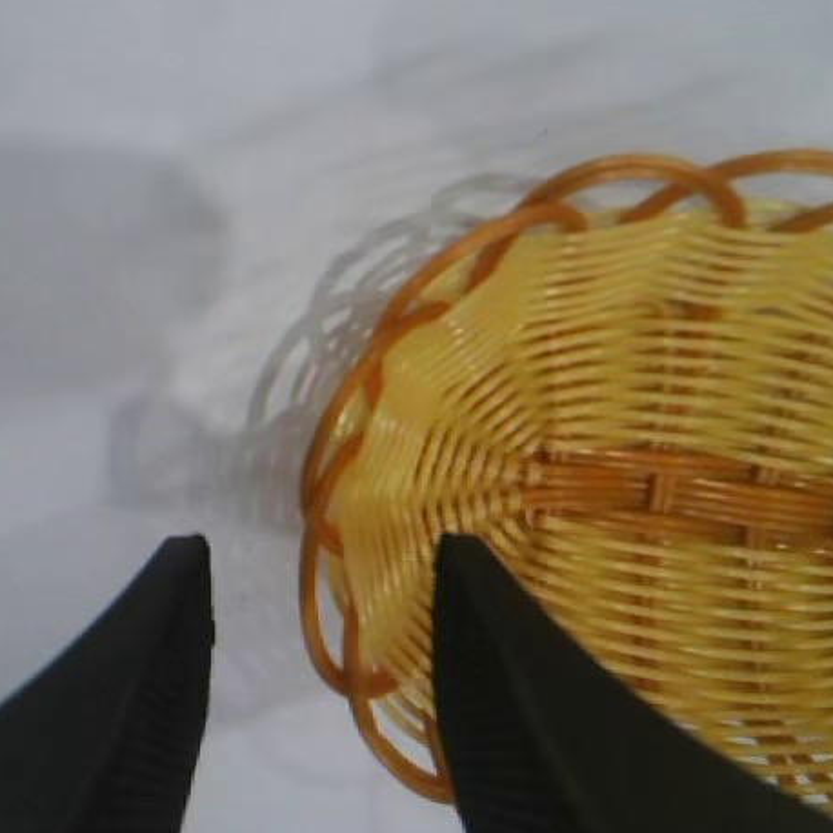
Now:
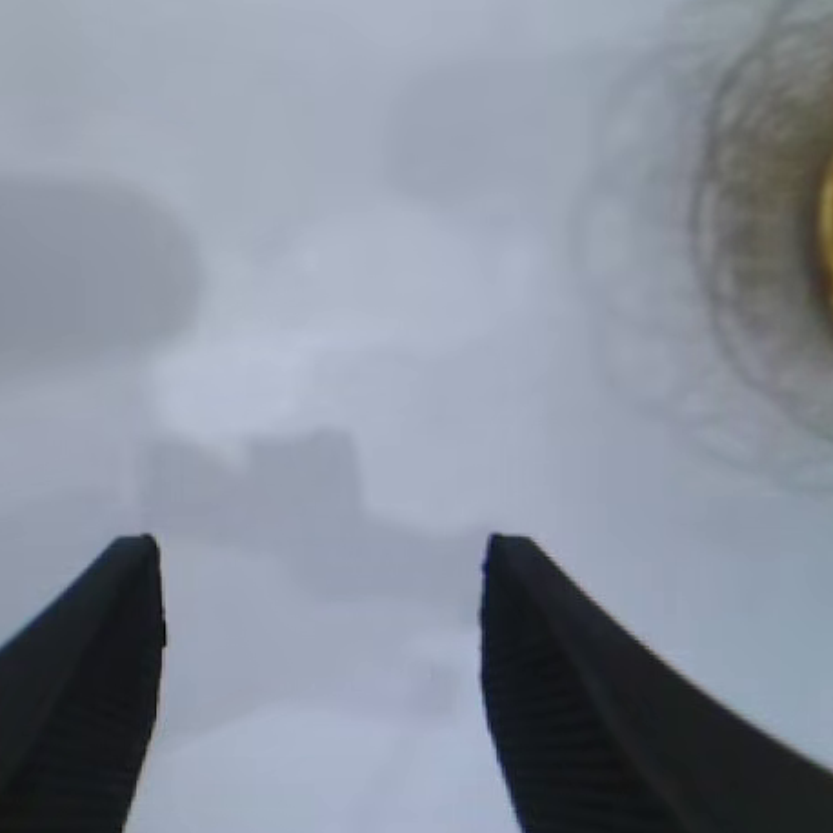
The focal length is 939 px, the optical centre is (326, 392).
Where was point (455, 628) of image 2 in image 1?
hidden
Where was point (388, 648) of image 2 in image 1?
hidden
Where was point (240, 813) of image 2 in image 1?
out of view
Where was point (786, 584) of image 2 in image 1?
out of view
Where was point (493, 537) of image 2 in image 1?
on the gripper
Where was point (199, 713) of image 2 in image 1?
out of view
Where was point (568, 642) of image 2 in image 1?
on the gripper
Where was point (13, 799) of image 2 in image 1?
on the gripper
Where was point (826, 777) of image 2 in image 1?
on the gripper
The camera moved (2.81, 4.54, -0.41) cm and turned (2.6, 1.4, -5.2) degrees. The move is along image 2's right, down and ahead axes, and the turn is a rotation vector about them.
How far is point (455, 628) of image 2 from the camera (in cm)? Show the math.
Same point in image 1: hidden, so can't triangulate
Estimated depth ≈ 22.0 cm
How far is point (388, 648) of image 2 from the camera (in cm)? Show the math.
Same point in image 1: hidden, so can't triangulate
Estimated depth ≈ 21.7 cm
